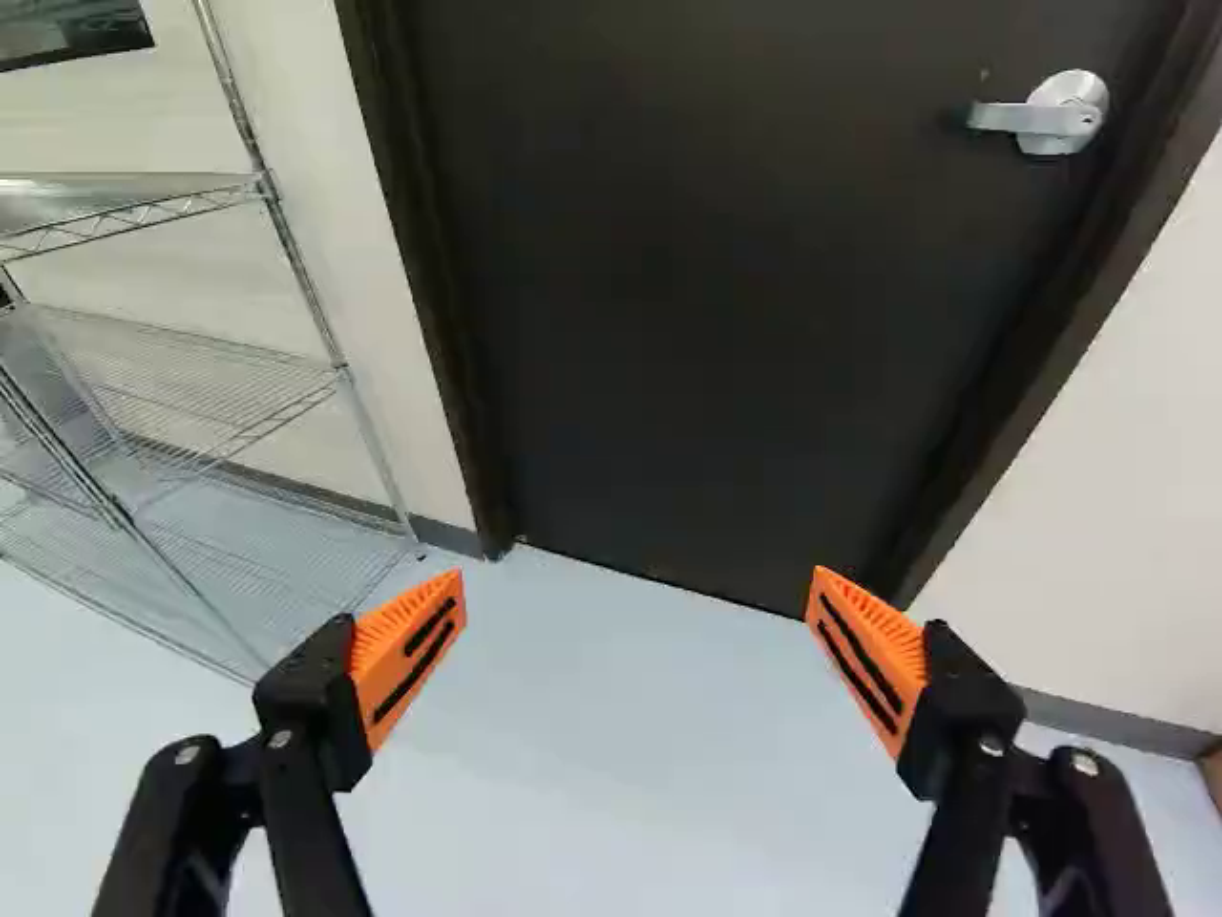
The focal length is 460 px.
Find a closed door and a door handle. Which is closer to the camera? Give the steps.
Closed door: pixel (726, 325), depth ~ 74.2 cm
Door handle: pixel (1047, 117), depth ~ 44.5 cm
Comparison: 44.5 < 74.2
Closer: door handle
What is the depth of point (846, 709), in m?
1.007
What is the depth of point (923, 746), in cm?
11.3
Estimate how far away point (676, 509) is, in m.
1.030
